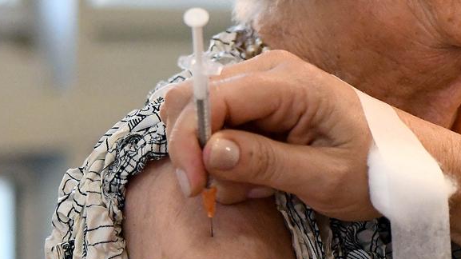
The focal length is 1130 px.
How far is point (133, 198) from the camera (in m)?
0.652
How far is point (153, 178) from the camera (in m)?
0.644
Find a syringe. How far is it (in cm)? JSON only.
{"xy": [201, 96], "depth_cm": 54.9}
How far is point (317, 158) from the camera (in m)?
0.585
